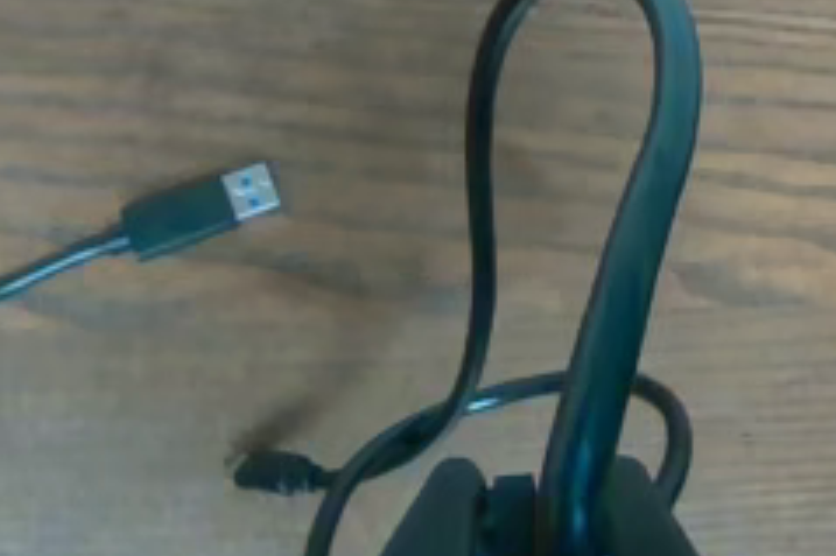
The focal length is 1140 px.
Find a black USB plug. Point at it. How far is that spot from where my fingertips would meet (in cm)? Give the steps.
Where the fingertips would meet: at (528, 522), depth ≈ 9.5 cm
Black USB plug: at (176, 218), depth ≈ 29.9 cm
Forward = object depth - fingertip depth = 29.9 - 9.5 = 20.4 cm
Right of the fingertips ≈ -9.5 cm
Down from the fingertips ≈ -0.8 cm
Total distance = sqrt(forward^2 + right^2 + down^2) = sqrt(20.4^2 + (-9.5)^2 + (-0.8)^2) = 22.5 cm
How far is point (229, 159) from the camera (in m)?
0.311
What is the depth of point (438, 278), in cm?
31.1
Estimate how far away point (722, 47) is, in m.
0.352
